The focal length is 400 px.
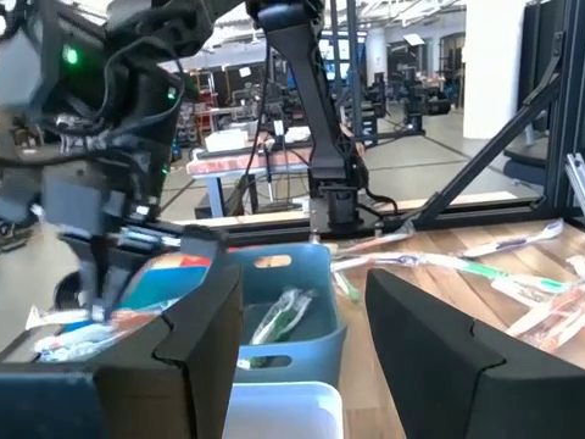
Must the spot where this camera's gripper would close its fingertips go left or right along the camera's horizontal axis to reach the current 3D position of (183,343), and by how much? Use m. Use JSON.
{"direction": "left", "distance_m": 0.022}

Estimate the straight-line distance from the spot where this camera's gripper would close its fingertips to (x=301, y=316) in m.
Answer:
0.359

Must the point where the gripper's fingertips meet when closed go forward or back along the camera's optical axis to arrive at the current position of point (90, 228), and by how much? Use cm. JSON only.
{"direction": "forward", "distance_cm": 14.4}

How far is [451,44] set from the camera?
487.6cm

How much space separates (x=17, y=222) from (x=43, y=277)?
3.115 m

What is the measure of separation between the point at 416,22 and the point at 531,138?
274.4 centimetres

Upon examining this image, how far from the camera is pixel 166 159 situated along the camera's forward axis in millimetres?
315

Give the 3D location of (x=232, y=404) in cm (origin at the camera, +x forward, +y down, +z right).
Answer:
(29.0, 13.8, -4.5)

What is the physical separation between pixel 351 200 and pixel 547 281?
31.8 cm

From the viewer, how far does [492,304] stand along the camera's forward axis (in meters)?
0.467

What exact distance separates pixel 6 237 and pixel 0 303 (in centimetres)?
140.0

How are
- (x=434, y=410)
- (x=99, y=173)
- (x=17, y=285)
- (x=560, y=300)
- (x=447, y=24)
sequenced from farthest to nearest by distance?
(x=447, y=24) → (x=17, y=285) → (x=560, y=300) → (x=99, y=173) → (x=434, y=410)

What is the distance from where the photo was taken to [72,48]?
0.241 metres

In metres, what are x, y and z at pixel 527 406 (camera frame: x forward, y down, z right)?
(0.051, 0.024, 0.029)

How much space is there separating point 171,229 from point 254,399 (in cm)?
14.3

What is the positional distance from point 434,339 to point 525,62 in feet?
19.993

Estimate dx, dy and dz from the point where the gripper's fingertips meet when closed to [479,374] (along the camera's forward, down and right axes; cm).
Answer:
(-5.0, 0.3, 2.4)

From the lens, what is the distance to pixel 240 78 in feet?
14.196

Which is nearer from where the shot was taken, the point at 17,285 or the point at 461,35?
the point at 17,285

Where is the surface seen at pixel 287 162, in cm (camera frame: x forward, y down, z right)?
(175.1, -25.0, -2.8)

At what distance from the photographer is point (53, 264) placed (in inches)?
121.88

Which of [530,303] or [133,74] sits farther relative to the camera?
[530,303]

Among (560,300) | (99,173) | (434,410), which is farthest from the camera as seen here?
(560,300)

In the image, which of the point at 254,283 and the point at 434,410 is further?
the point at 254,283

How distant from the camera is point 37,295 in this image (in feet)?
8.427

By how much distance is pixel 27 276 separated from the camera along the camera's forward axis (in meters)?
2.900

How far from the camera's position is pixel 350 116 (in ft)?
6.914
